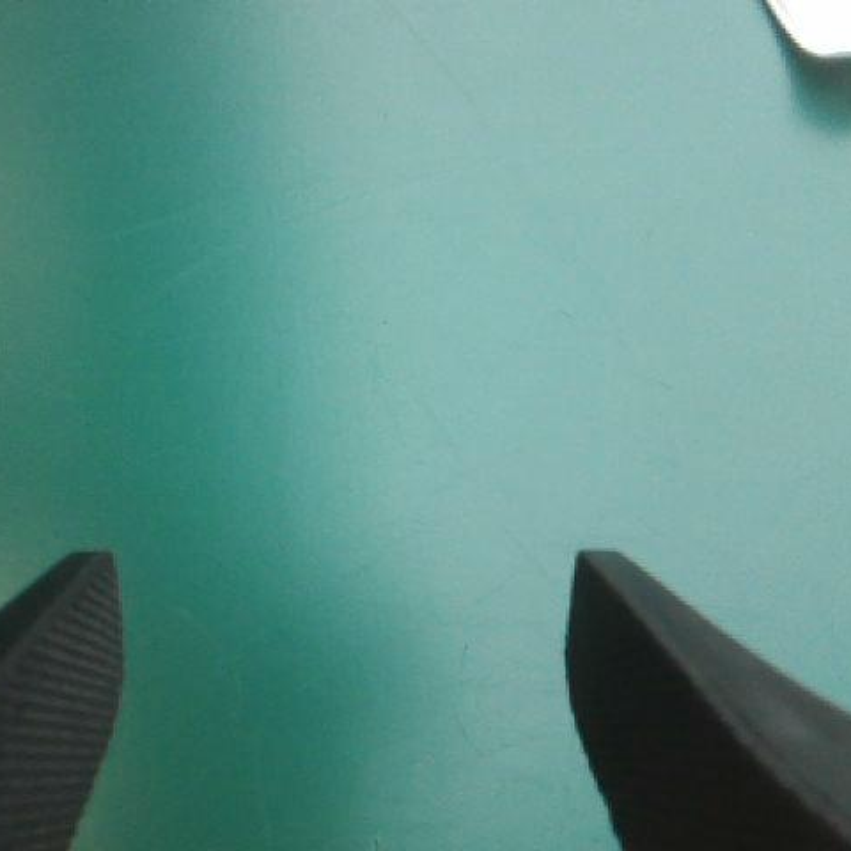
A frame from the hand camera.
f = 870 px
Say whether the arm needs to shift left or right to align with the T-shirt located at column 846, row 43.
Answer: Right.
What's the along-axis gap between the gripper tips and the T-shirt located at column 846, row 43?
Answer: 30.8 centimetres.
